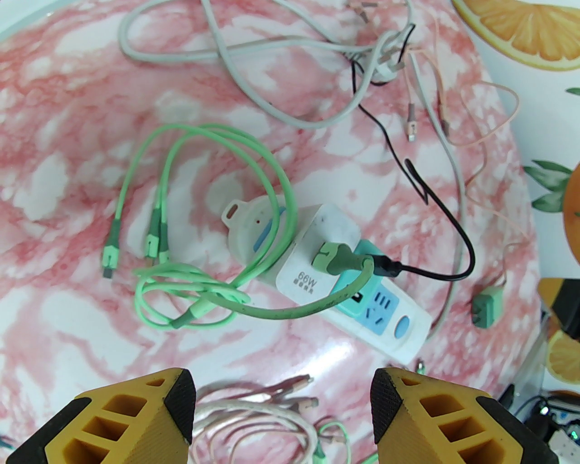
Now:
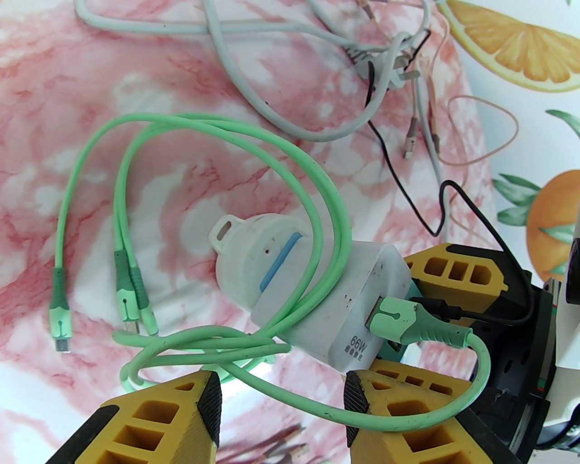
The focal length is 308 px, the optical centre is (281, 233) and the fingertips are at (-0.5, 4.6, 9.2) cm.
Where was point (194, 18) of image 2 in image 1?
[210, 46]
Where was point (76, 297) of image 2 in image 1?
[128, 241]
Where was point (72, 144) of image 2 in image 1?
[129, 139]
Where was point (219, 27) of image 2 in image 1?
[227, 51]
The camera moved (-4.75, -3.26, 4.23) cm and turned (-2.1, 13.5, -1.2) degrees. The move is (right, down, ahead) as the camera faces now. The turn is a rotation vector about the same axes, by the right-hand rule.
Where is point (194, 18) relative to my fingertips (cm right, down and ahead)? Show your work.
Same point in image 1: (210, 46)
Lens distortion: too large to triangulate
Estimated depth ≈ 13.8 cm
Right of the camera ≈ -5.1 cm
Down from the camera ≈ -12.5 cm
Offset = (right, down, depth) - fingertips = (-5.1, -12.5, 13.8) - (-0.5, 4.6, 9.2) = (-4.6, -17.1, 4.6) cm
If I closed now, would that point be between the fingertips? no
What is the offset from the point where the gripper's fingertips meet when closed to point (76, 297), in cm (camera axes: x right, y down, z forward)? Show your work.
Same point in image 1: (128, 241)
Lens distortion: too large to triangulate
Estimated depth ≈ 11.3 cm
Right of the camera ≈ -9.3 cm
Down from the camera ≈ 2.9 cm
Offset = (right, down, depth) - fingertips = (-9.3, 2.9, 11.3) - (-0.5, 4.6, 9.2) = (-8.8, -1.7, 2.1) cm
If I closed now, would that point be between the fingertips? no
